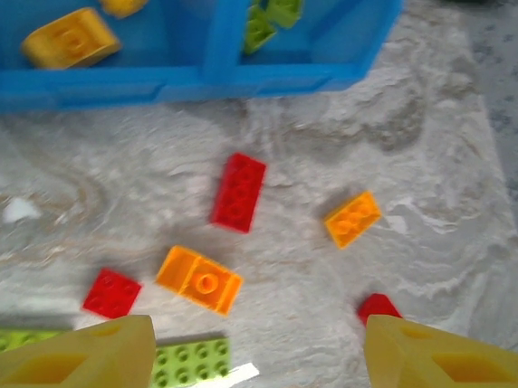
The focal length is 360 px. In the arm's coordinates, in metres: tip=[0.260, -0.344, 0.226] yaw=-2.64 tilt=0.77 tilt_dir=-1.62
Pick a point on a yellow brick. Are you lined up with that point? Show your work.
Yellow brick: pixel (78, 40)
Where the gripper would land, going straight down: (142, 293)
Gap right in the image ≈ -0.058 m
Gap up in the image ≈ 0.180 m
Image right, in the arm's axes = (cos(yaw), sin(yaw)) = (cos(-2.64), sin(-2.64)) = (-0.877, -0.481)
Image up, in the arm's axes = (-sin(yaw), cos(yaw)) = (0.481, -0.877)
Move = gap right * image right + gap up * image up = -0.058 * (-0.877, -0.481) + 0.180 * (0.481, -0.877) = (0.137, -0.130) m
New position = tip + move = (0.260, -0.344) + (0.137, -0.130) = (0.397, -0.474) m
Length of the move = sqrt(0.137^2 + (-0.130)^2) = 0.189 m
Lined up (within 0.02 m)? 0.189 >= 0.02, so no
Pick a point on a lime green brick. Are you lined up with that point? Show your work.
Lime green brick: pixel (188, 364)
Where the gripper would land, going straight down: (142, 293)
Gap right in the image ≈ 0.039 m
Gap up in the image ≈ -0.056 m
Image right, in the arm's axes = (cos(yaw), sin(yaw)) = (cos(-2.64), sin(-2.64)) = (-0.877, -0.481)
Image up, in the arm's axes = (-sin(yaw), cos(yaw)) = (0.481, -0.877)
Move = gap right * image right + gap up * image up = 0.039 * (-0.877, -0.481) + (-0.056) * (0.481, -0.877) = (-0.061, 0.030) m
New position = tip + move = (0.260, -0.344) + (-0.061, 0.030) = (0.199, -0.314) m
Length of the move = sqrt((-0.061)^2 + 0.030^2) = 0.068 m
Lined up (within 0.02 m)? 0.068 >= 0.02, so no
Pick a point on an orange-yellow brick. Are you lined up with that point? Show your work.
Orange-yellow brick: pixel (351, 219)
Where the gripper would land, going straight down: (142, 293)
Gap right in the image ≈ 0.195 m
Gap up in the image ≈ 0.065 m
Image right, in the arm's axes = (cos(yaw), sin(yaw)) = (cos(-2.64), sin(-2.64)) = (-0.877, -0.481)
Image up, in the arm's axes = (-sin(yaw), cos(yaw)) = (0.481, -0.877)
Move = gap right * image right + gap up * image up = 0.195 * (-0.877, -0.481) + 0.065 * (0.481, -0.877) = (-0.140, -0.151) m
New position = tip + move = (0.260, -0.344) + (-0.140, -0.151) = (0.120, -0.495) m
Length of the move = sqrt((-0.140)^2 + (-0.151)^2) = 0.206 m
Lined up (within 0.02 m)? 0.206 >= 0.02, so no
